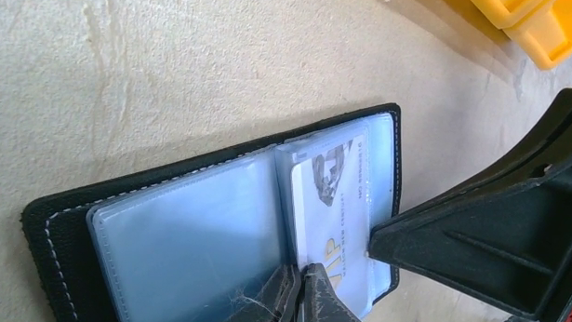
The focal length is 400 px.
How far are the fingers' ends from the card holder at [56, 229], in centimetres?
8.0 cm

